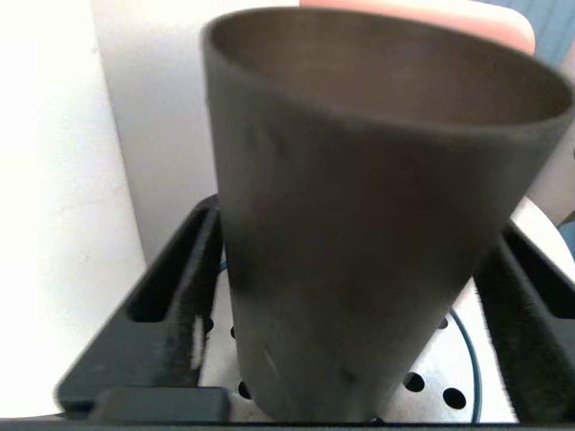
1. Q: distance between the spot at x=153, y=62 and the spot at x=114, y=197? Give it in inches. Leave out the unit.
1.7
2. How do the spot at x=61, y=351 and the spot at x=156, y=84 compare, which is closer to the camera?
spot at x=156, y=84
3. What's the distance from my viewpoint to the spot at x=97, y=274? Give it in inches. Leave out the unit.
5.6
4. For this image, determine the depth of the spot at x=114, y=197. Give it in inches. Leave out the unit.
5.0
5. Would you say the spot at x=32, y=293 is behind the spot at x=153, y=62, depth-wise, from the camera's view?
Yes.
6. camera to the spot at x=100, y=213 distance pls
Give it in inches. Leave out the unit.
5.1
7. Find the distance between the spot at x=156, y=84 and the spot at x=100, y=213. Give it in inches. Leave out the unit.
1.8
